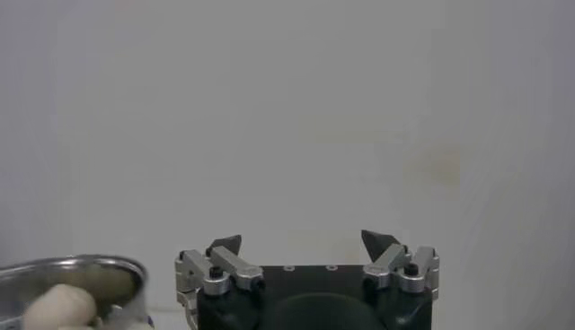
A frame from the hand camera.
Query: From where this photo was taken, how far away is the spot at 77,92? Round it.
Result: 27 inches
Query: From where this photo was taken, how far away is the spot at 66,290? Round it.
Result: 16 inches
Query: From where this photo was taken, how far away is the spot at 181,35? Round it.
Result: 24 inches
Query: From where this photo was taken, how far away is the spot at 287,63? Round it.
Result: 22 inches
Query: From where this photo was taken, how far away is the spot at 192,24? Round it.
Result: 24 inches
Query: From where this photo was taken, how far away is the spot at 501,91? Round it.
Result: 19 inches
